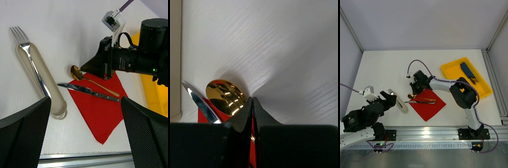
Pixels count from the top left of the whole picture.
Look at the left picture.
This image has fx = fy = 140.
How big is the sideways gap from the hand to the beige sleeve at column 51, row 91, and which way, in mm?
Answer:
89 left
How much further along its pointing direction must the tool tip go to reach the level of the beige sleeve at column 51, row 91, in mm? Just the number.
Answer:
128
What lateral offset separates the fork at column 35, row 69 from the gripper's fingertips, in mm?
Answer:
123 left
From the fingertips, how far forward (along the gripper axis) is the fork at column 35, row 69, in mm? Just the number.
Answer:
160
